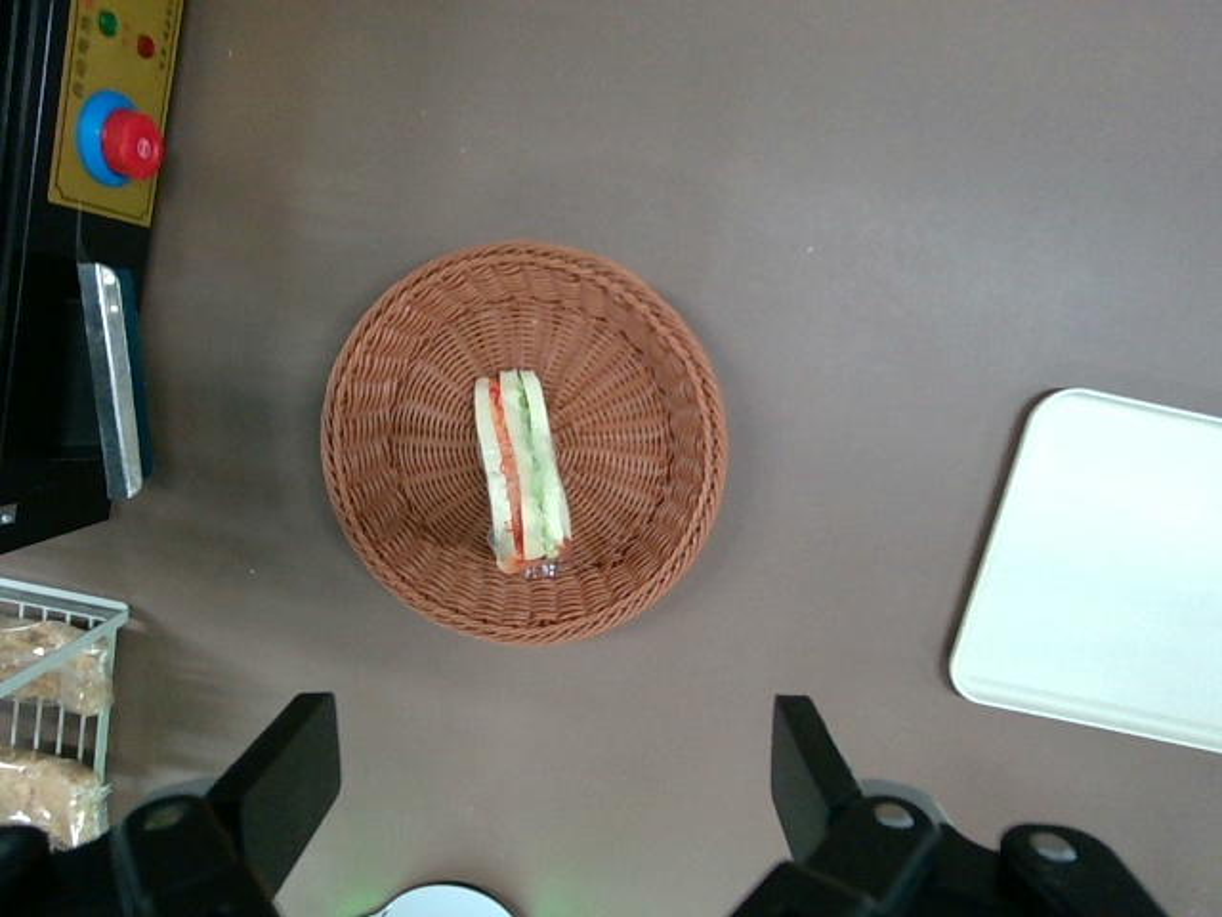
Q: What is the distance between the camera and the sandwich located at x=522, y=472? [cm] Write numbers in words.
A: Fifty-one centimetres
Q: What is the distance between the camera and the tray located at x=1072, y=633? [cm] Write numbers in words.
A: Fifty-nine centimetres
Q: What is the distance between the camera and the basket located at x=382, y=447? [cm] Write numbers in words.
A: Fifty-eight centimetres
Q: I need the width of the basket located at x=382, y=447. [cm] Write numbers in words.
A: Thirty centimetres
